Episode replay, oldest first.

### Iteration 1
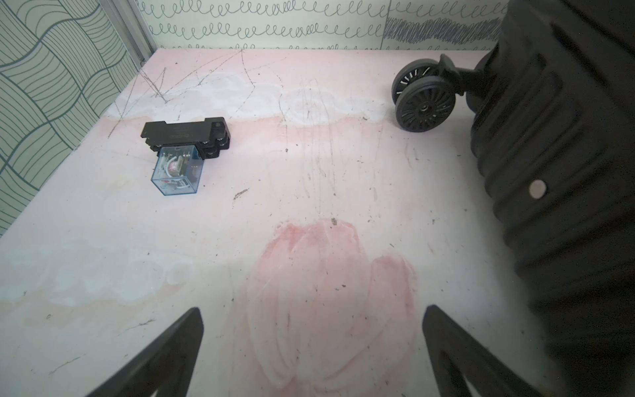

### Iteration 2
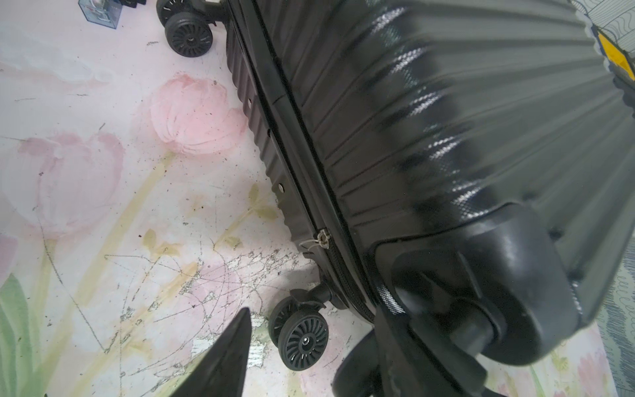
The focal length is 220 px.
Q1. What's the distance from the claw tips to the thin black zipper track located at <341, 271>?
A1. That's about 67 mm.

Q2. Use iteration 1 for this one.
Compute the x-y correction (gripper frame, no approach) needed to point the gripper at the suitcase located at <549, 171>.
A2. 126 mm right and 44 mm up, roughly.

